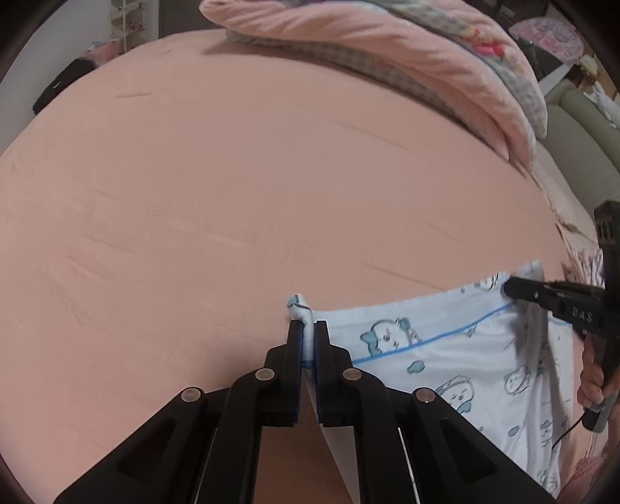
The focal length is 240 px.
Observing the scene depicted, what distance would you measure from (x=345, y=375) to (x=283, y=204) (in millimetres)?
140

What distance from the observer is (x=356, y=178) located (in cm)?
21.8

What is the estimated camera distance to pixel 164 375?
0.11 metres

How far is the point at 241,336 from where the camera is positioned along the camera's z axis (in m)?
0.13

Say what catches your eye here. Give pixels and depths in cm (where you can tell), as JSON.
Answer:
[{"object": "plain pink sheet", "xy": [251, 193], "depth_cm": 18.1}, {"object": "pink quilt", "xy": [387, 50]}]

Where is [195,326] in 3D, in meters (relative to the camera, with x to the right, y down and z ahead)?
(-0.065, 0.037, 0.127)

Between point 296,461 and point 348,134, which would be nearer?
point 296,461

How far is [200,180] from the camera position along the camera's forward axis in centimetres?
17.8

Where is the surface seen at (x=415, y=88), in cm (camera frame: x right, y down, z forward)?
(26.3, -42.0, 42.3)

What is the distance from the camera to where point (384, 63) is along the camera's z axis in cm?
39.6

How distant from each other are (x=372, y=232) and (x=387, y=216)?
2.8 cm

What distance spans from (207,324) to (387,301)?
0.12m

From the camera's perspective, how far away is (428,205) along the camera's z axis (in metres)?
0.23

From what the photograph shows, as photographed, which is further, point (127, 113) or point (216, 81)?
point (216, 81)

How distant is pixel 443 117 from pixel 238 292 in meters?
0.59

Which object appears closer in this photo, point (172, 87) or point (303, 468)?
point (303, 468)

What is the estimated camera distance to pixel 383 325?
141 mm

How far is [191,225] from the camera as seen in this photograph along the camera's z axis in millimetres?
157
